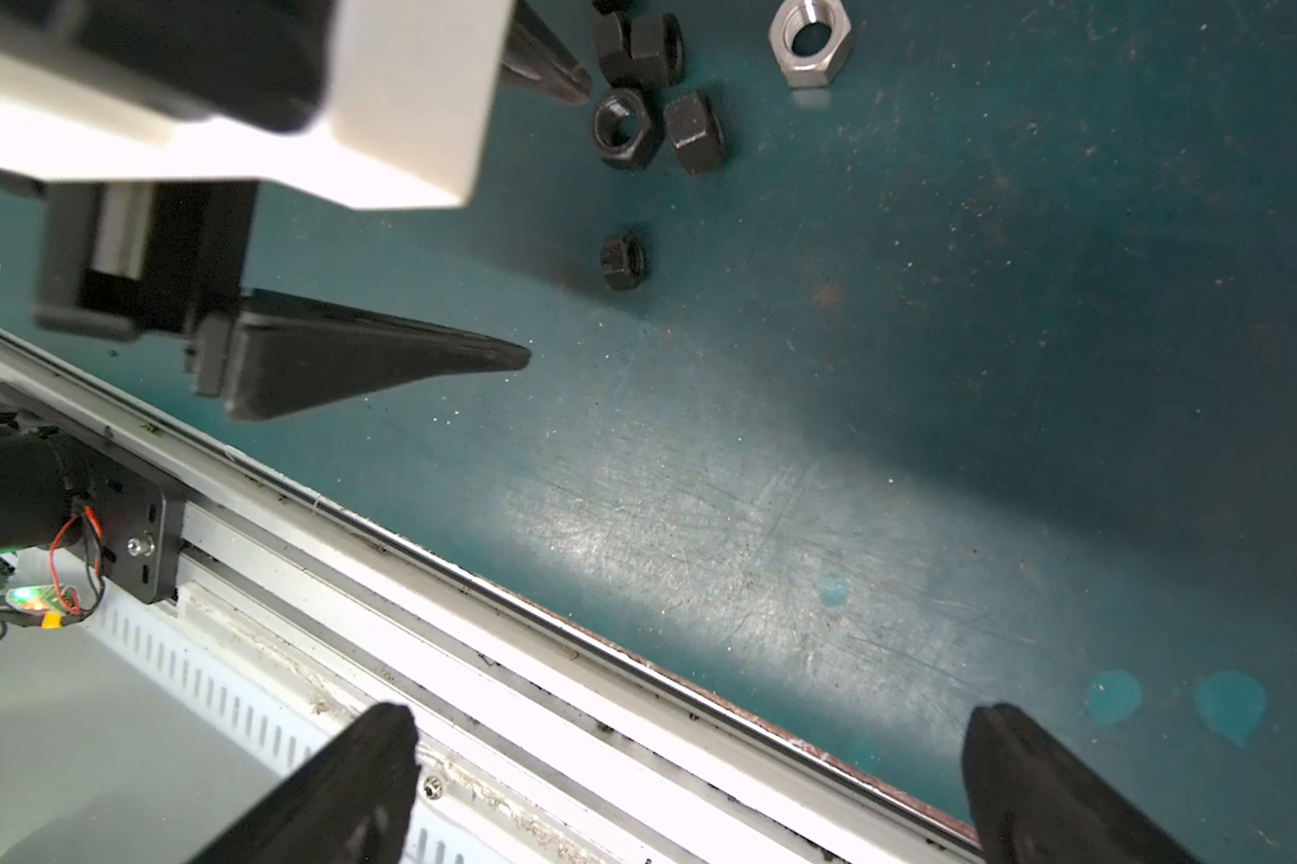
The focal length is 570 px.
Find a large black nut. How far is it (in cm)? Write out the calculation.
Position in the image: (625, 129)
Edges: (604, 95), (644, 167)
Span in pixels = √((644 - 604)² + (167 - 95)²) = 82 px
True span ≈ 2.9 cm
Depth = focal length · true span / span in pixels = 570 · 2.9 / 82 = 20.2 cm
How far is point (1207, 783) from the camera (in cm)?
16.7
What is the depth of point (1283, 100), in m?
0.155
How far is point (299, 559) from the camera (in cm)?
29.2
